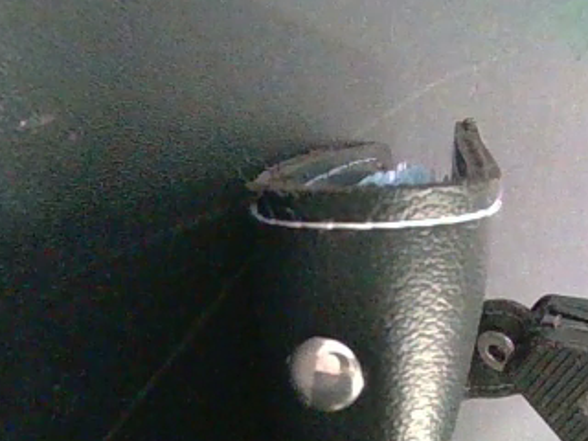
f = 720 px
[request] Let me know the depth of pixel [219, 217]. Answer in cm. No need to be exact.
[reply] ~10 cm.
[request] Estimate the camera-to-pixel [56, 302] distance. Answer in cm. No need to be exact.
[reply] ~8 cm.
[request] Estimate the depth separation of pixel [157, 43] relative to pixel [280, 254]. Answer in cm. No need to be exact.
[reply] ~2 cm.
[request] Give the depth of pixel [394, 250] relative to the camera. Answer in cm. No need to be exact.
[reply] ~6 cm.
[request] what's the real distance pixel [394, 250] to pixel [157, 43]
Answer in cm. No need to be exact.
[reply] ~4 cm.
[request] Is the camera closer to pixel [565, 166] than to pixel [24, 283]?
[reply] No.
